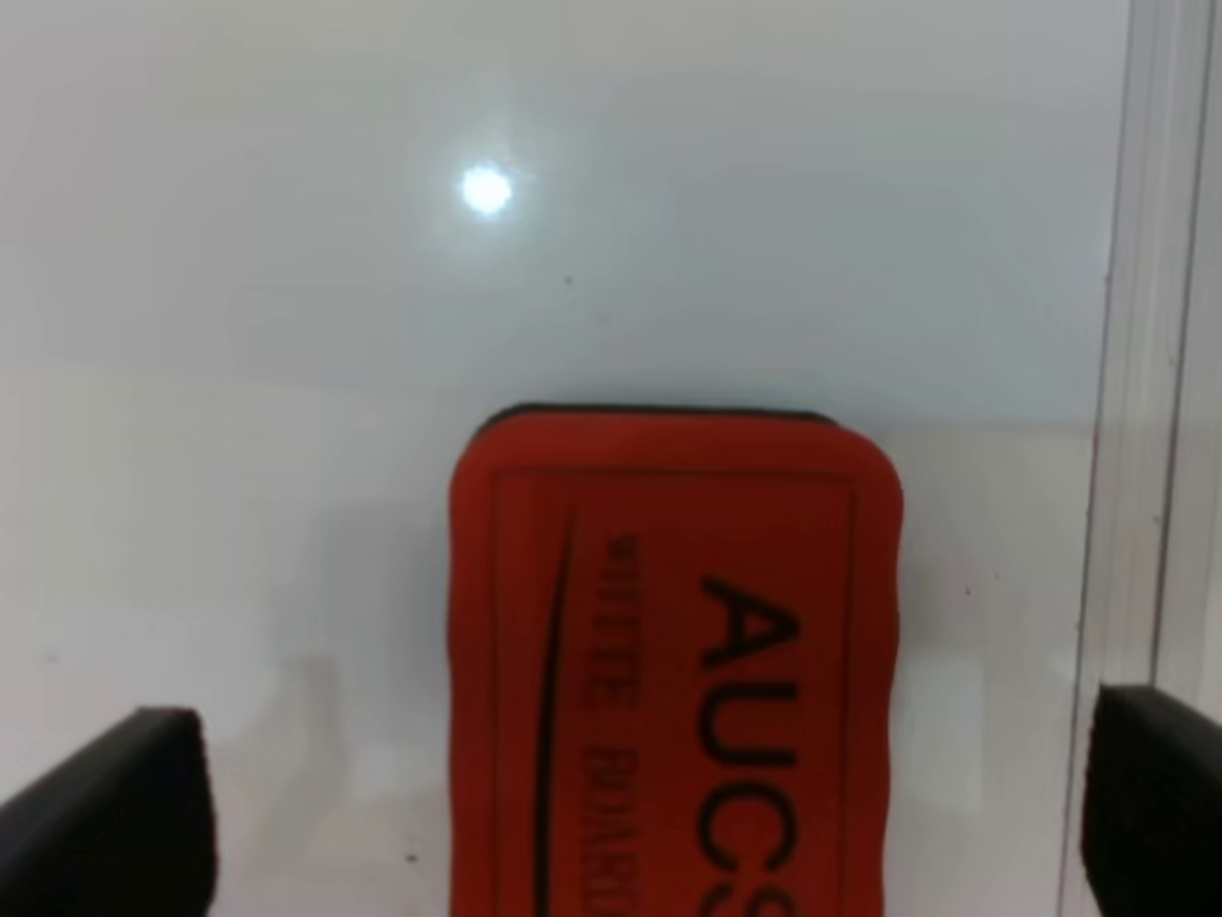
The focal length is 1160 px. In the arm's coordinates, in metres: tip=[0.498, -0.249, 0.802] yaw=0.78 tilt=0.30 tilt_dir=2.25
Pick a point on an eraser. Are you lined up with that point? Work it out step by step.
Eraser: at (673, 660)
Where the gripper would land: (616, 654)
Gap right in the picture ≈ 0.008 m
Gap up in the picture ≈ -0.001 m
Picture right, in the arm's axes = (cos(yaw), sin(yaw)) = (cos(0.78), sin(0.78)) = (0.711, 0.703)
Picture up, in the arm's axes = (-sin(yaw), cos(yaw)) = (-0.703, 0.711)
Move = gap right × picture right + gap up × picture up = 0.008 × (0.711, 0.703) + (-0.001) × (-0.703, 0.711) = (0.006, 0.005) m
Target = tip + move = (0.498, -0.249) + (0.006, 0.005) = (0.504, -0.244) m
Distance to move = √(0.006² + 0.005²) = 0.008 m
Lined up (within 0.02 m)? 0.008 < 0.02, so yes
